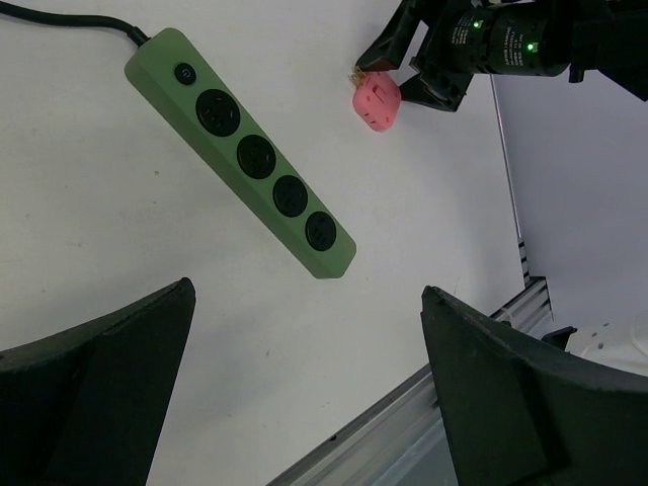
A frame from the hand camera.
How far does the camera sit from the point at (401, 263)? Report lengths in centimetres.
48.8
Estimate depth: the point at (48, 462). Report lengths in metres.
0.073
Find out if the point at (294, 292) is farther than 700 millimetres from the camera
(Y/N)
N
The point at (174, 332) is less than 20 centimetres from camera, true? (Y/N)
Y
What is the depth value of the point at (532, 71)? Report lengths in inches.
12.8
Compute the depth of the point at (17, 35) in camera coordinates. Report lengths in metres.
0.249
